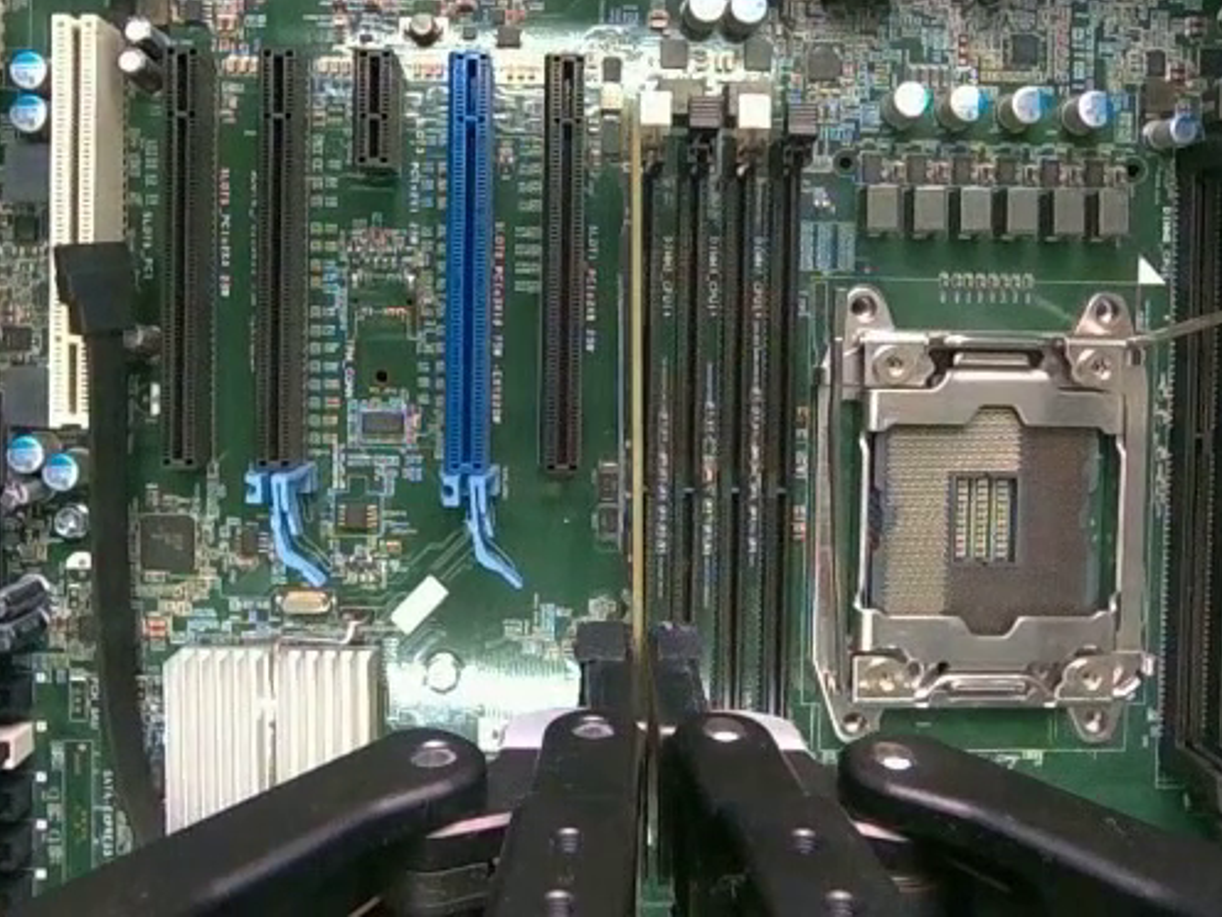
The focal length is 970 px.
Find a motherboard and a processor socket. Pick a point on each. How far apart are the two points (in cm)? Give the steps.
Motherboard: at (619, 262), depth ≈ 21.7 cm
Processor socket: at (986, 585), depth ≈ 21.8 cm
Difference across the image ≈ 11.1 cm
Depth difference = 21.8 - 21.7 = 0.1 cm
Straight-line distance = sqrt(difference across the image^2 + depth difference^2) = sqrt(11.1^2 + 0.1^2) = 11.1 cm
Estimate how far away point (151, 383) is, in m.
0.216
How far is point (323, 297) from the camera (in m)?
0.217
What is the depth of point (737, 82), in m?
0.216
